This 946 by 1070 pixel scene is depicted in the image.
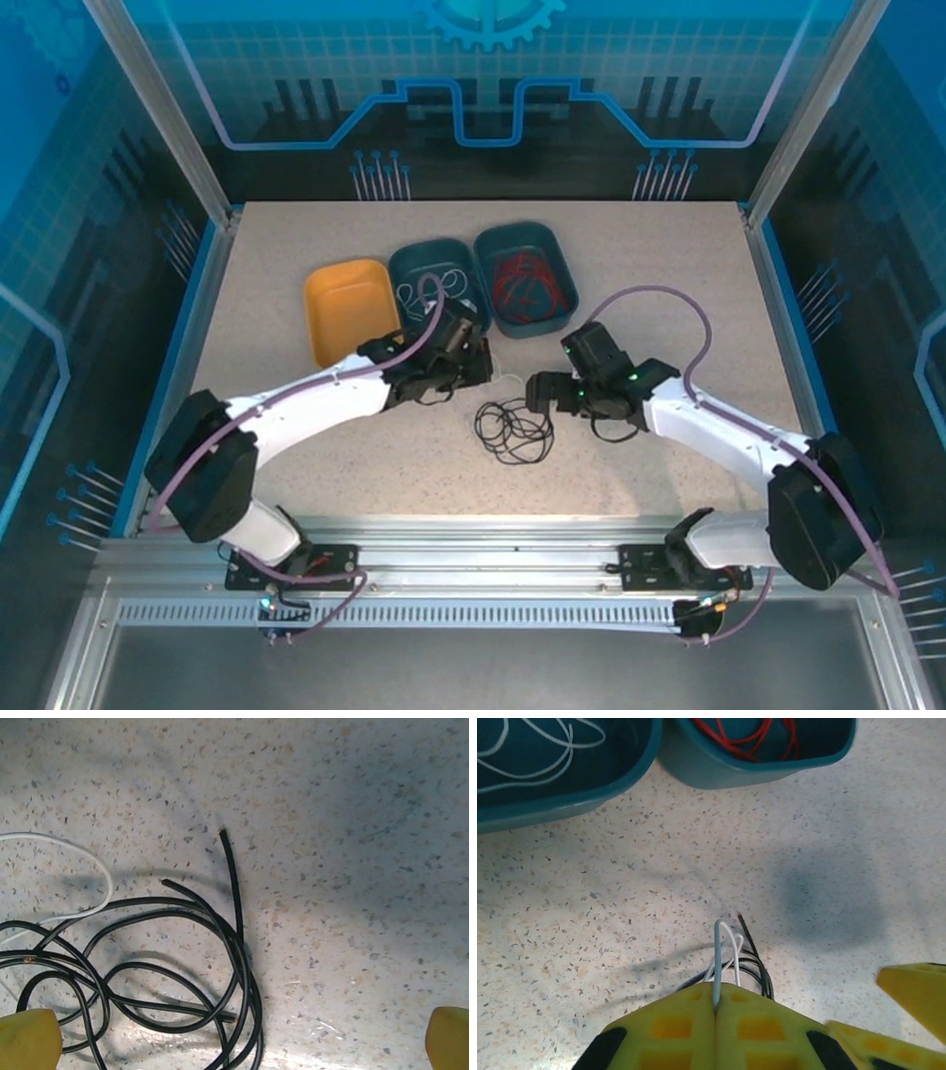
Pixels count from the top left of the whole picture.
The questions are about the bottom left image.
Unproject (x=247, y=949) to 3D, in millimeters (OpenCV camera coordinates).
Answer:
(6, 25, 168)

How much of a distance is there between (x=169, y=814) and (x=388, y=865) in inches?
4.00

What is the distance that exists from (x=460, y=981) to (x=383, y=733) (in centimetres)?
10.4

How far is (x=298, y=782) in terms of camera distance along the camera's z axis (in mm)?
159

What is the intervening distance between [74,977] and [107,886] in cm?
4.7

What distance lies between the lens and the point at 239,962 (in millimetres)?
159

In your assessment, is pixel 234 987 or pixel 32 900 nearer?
pixel 234 987

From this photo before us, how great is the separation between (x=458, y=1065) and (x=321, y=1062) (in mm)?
87

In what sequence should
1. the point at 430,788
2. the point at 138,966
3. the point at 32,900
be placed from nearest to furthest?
the point at 430,788
the point at 138,966
the point at 32,900

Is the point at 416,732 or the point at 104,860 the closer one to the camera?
the point at 416,732

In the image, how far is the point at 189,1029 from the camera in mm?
170

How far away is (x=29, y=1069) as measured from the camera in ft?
0.272

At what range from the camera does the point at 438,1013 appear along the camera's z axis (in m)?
0.089

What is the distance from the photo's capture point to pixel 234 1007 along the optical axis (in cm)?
17.1

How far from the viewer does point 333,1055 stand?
159 millimetres

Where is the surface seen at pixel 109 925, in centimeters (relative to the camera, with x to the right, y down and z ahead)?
(-6.3, 1.6, 18.5)

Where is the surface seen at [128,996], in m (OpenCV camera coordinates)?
(-0.054, 0.052, 0.188)

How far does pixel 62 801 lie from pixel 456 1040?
0.199 meters

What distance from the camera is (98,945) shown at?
192mm

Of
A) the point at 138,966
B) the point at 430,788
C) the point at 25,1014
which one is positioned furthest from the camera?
the point at 138,966

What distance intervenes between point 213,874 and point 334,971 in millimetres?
69

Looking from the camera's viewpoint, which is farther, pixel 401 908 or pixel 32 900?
pixel 32 900

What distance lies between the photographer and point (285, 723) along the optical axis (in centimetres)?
16.0
